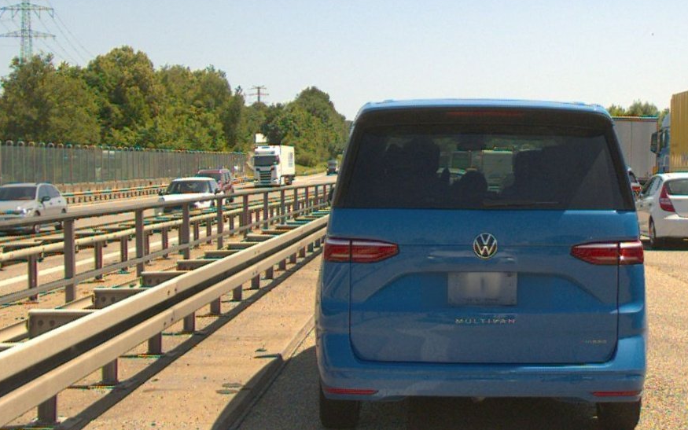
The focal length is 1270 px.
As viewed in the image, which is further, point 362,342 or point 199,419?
point 199,419

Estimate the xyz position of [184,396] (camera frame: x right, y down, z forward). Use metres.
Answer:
(-0.99, 1.08, 8.15)

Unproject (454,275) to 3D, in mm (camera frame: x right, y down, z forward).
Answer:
(588, 308, 6802)

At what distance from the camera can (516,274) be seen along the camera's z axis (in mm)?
6784

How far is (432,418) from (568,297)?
122cm

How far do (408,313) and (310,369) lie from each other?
301 cm

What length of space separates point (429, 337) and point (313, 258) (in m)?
13.6

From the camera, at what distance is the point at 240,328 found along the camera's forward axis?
37.8 feet

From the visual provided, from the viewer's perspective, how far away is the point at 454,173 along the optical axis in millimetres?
8200

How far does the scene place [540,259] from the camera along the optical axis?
671 cm

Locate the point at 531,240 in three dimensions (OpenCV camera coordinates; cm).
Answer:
(100, 13, 673)

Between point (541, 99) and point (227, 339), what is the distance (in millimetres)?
4535

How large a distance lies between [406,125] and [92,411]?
2.52 meters

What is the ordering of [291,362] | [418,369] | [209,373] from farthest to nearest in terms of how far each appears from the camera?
[291,362] → [209,373] → [418,369]

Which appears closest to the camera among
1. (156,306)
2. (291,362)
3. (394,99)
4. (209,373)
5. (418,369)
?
(418,369)

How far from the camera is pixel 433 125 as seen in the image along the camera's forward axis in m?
6.89

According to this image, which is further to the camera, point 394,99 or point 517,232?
point 394,99

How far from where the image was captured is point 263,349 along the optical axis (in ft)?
33.7

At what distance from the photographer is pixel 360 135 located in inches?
269

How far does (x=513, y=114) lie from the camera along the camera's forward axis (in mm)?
6812

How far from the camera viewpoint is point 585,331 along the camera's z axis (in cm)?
674

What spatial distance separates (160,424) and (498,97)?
8.63 feet

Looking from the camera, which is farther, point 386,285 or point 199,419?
point 199,419
